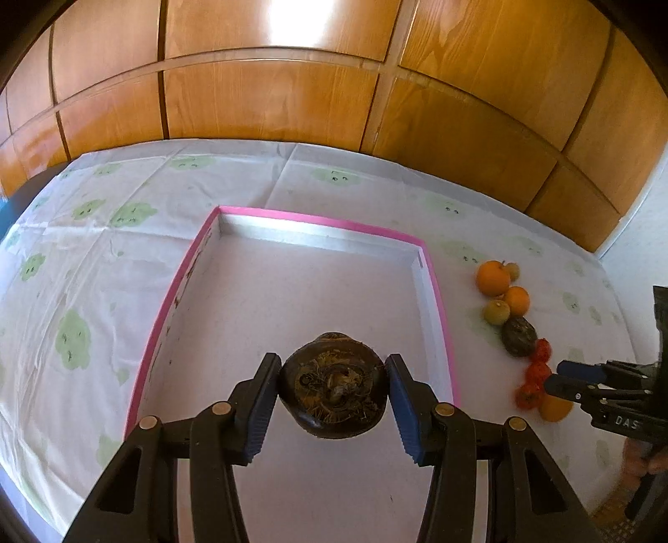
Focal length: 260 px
Prompt: Where along the depth axis is pixel x=472, y=412, counting from the camera? Report lengths in cm. No need to be exact.
Response: 16

Prompt: Does pixel x=385, y=281 appear deeper in the image than pixel x=194, y=407? Answer yes or no.
Response: Yes

Prompt: I need the actual distance from pixel x=183, y=201 to pixel x=385, y=281, not the on-screen one. Report lengths in cm. No need to be exact.
Response: 23

Prompt: Determine whether pixel x=183, y=201 or pixel x=294, y=74 is closer to the camera.
Response: pixel x=183, y=201

Prompt: Camera distance of pixel x=221, y=190? Report lengths in cm. No need to be exact.
Response: 26

